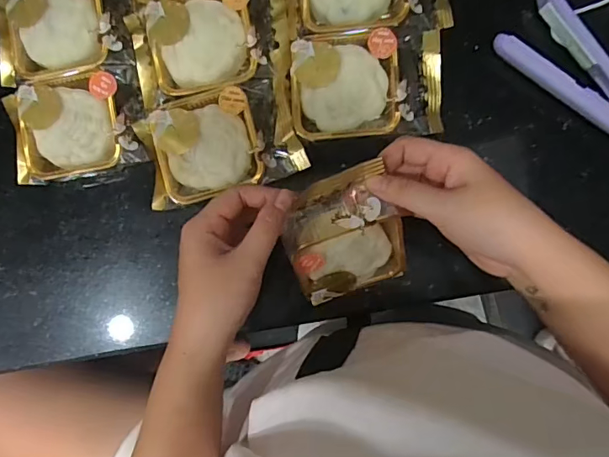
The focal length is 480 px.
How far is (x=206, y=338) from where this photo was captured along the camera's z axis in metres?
0.306

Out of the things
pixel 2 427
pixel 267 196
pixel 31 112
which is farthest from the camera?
pixel 2 427

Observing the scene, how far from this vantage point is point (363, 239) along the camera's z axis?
1.268ft

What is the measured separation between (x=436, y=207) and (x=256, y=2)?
0.244m

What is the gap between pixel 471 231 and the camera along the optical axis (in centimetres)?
33.7

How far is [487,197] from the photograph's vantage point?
1.090 ft

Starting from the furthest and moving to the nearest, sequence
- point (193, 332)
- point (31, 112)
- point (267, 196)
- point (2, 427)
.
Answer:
point (2, 427) → point (31, 112) → point (267, 196) → point (193, 332)

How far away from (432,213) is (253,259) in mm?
127

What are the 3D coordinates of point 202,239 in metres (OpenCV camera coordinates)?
(-0.070, 0.008, 0.322)

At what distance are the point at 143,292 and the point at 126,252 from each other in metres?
0.042

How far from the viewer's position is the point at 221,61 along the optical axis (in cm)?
41.9

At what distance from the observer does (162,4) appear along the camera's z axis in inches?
16.37

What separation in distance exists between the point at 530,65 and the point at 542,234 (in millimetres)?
189

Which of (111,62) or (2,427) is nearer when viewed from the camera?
(111,62)

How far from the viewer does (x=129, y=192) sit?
44.9 cm

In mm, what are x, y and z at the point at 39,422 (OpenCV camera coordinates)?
(-316, 233, 541)

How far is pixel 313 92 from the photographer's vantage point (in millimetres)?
419

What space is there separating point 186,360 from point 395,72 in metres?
0.289

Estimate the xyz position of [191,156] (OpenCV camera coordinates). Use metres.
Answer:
(-0.100, -0.063, 0.414)

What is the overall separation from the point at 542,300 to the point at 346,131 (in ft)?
0.660

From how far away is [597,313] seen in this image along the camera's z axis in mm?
307

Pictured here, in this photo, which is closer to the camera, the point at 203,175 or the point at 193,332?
the point at 193,332

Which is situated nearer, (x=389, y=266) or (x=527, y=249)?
(x=527, y=249)
